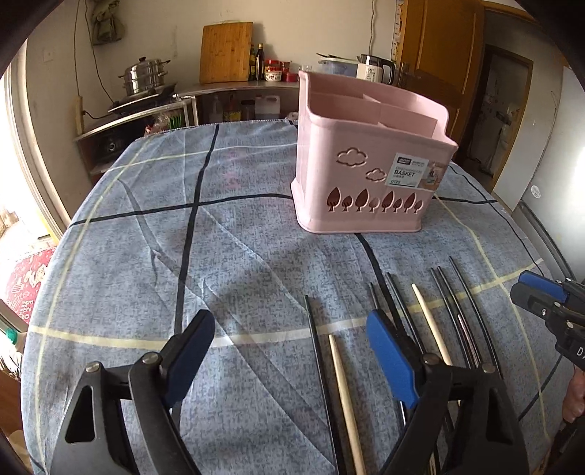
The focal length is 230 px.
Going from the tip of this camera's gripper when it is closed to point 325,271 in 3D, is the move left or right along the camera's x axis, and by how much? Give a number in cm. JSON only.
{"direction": "right", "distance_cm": 3.0}

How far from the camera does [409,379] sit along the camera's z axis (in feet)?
0.204

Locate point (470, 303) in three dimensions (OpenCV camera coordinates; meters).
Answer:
(0.177, 0.051, 0.163)

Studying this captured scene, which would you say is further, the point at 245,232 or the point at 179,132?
the point at 179,132

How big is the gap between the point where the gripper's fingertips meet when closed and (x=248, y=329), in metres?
0.036

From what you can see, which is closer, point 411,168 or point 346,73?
point 411,168

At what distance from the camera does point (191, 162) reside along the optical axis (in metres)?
0.301

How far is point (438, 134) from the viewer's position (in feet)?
0.574

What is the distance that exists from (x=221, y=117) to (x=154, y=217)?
1287 mm

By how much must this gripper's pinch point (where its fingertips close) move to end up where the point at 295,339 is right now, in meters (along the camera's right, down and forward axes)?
(0.005, 0.024, 0.012)

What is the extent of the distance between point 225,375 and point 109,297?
0.125m

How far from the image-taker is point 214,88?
86.8 centimetres

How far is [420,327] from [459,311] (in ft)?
0.169

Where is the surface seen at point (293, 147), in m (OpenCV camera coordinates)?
(0.008, -0.167, 0.335)

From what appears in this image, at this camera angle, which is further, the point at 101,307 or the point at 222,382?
the point at 101,307

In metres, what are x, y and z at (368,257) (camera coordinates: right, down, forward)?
(0.071, 0.005, 0.195)

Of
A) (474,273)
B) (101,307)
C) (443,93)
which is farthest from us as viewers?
(443,93)

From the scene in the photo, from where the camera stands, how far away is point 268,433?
3.92 inches

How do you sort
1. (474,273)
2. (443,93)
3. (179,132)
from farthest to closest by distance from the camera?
(443,93), (179,132), (474,273)

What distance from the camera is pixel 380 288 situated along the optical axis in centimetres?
17.4

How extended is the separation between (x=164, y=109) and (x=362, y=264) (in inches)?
44.06

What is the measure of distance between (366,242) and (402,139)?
102 mm

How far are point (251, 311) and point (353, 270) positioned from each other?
90mm

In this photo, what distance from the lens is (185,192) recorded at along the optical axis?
24.5cm

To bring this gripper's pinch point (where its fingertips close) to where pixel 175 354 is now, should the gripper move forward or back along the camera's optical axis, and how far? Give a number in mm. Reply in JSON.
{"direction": "back", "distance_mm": 59}

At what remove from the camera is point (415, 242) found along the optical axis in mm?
213

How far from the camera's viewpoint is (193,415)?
0.333 feet
